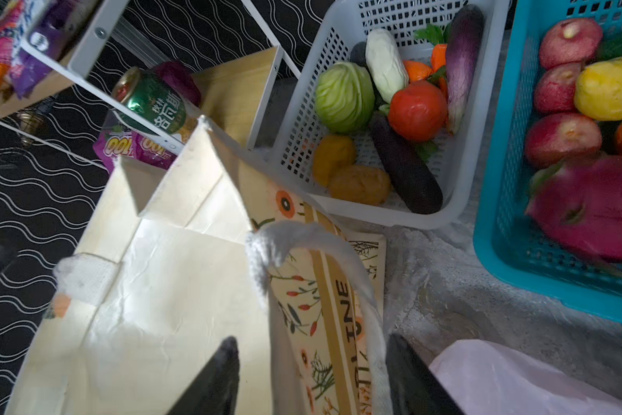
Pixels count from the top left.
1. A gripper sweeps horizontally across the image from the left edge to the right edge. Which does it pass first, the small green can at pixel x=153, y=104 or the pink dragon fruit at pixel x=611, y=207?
The small green can
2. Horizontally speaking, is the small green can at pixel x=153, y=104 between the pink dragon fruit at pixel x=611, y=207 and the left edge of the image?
Yes
